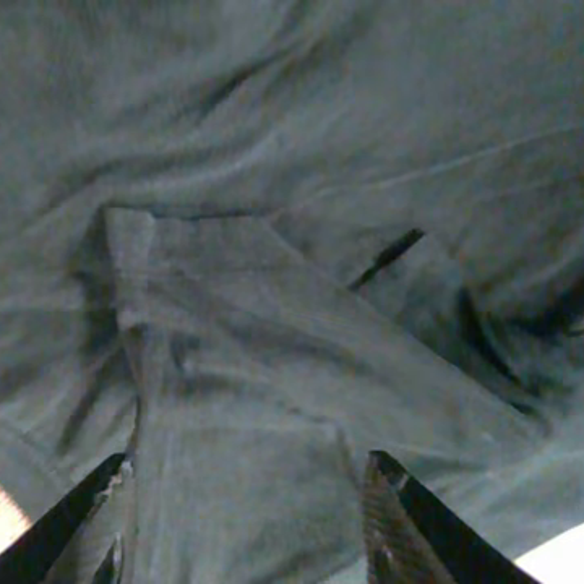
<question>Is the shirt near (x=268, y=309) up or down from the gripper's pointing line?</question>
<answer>down</answer>
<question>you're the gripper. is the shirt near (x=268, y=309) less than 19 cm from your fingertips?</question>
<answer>yes</answer>
